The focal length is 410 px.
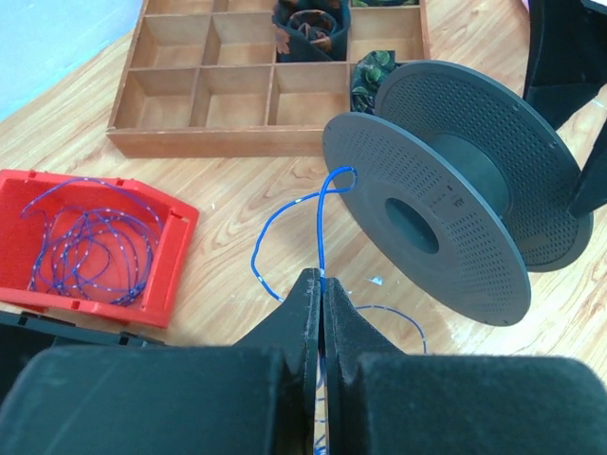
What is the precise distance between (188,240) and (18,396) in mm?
386

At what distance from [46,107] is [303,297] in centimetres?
55.4

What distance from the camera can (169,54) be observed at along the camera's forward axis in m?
0.541

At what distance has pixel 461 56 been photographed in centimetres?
49.7

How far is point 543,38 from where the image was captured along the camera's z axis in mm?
229

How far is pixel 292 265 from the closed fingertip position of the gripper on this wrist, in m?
0.266

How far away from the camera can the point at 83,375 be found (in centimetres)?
3.4

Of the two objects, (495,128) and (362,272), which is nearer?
(495,128)

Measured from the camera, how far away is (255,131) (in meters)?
0.425

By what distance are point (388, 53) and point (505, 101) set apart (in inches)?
8.69

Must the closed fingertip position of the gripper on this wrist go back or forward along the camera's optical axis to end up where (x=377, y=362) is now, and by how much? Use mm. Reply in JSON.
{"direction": "back", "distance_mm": 114}

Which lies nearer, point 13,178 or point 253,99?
point 13,178

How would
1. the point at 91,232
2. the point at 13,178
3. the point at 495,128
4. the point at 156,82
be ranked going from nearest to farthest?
1. the point at 495,128
2. the point at 13,178
3. the point at 91,232
4. the point at 156,82

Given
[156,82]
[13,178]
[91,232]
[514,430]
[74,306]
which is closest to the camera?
[514,430]

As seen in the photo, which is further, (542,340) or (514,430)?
(542,340)

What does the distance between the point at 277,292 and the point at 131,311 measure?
131 millimetres

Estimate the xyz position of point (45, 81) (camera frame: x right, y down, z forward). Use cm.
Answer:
(-33.1, -18.8, 54.2)

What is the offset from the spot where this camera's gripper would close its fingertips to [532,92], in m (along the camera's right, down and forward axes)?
(0.137, -0.105, 0.101)

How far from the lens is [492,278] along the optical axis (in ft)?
0.796

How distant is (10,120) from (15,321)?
0.314 meters

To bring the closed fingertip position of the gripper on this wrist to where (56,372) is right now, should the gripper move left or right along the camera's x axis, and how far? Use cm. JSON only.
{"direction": "left", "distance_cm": 2.7}

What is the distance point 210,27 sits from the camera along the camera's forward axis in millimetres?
498

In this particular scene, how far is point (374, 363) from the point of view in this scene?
1.37 inches

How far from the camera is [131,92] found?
1.580 ft

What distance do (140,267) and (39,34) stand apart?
1.044ft

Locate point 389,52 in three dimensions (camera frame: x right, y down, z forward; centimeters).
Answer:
(8.8, -17.9, 41.6)

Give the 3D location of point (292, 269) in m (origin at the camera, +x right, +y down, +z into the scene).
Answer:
(-0.010, 0.042, 0.412)
